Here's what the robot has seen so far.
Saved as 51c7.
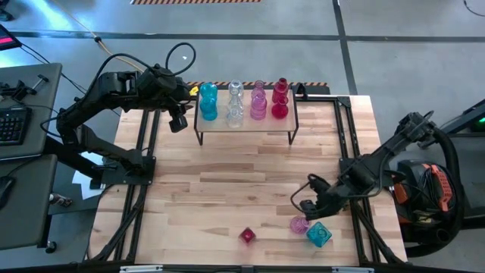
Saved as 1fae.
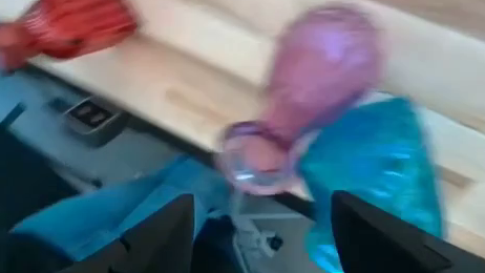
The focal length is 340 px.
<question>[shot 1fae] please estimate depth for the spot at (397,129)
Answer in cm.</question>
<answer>18.8</answer>
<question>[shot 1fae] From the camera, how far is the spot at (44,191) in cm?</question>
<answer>215.0</answer>
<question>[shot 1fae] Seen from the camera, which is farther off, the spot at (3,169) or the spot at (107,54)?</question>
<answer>spot at (3,169)</answer>
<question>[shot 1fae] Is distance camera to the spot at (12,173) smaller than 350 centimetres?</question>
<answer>Yes</answer>
